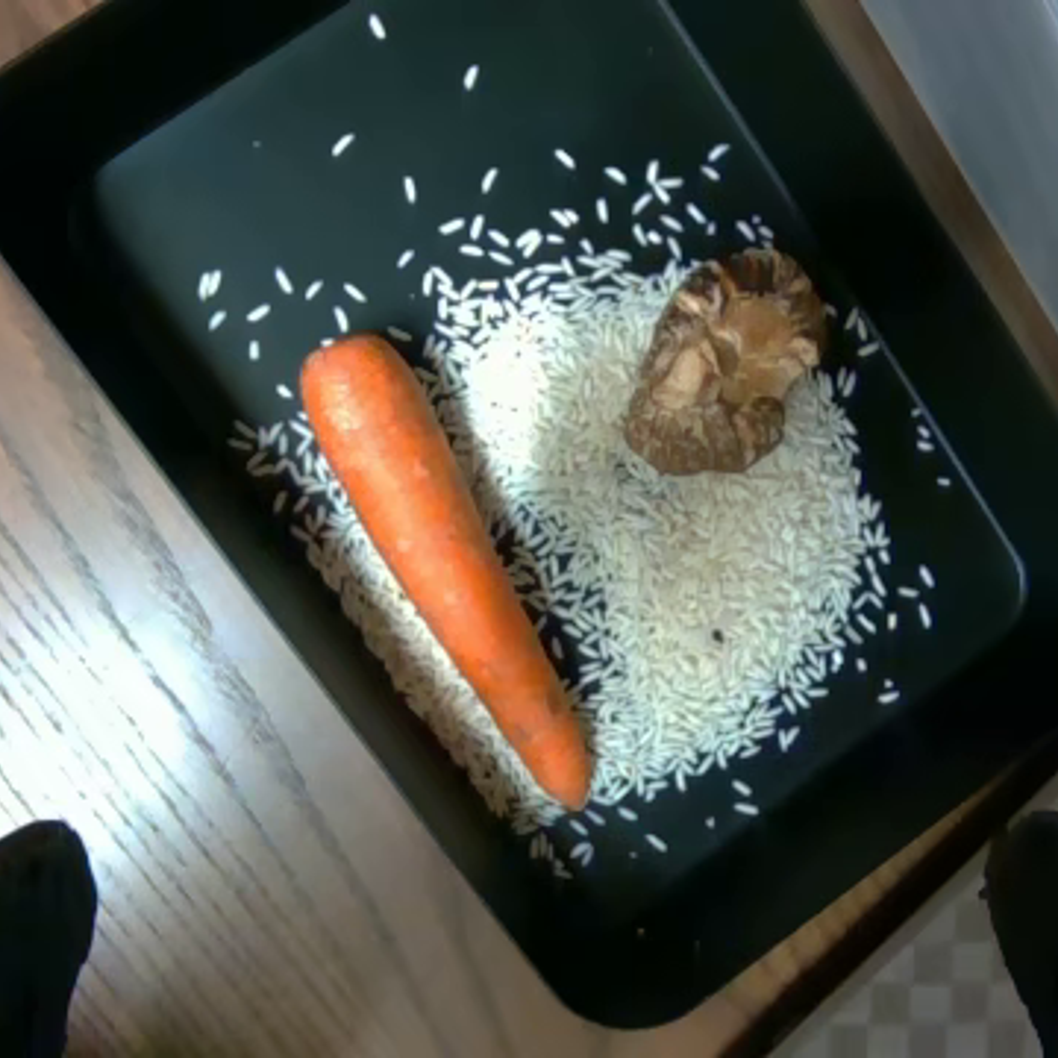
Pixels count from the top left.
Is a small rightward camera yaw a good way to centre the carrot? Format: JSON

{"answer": "no"}

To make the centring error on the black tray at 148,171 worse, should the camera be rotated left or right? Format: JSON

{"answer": "right"}

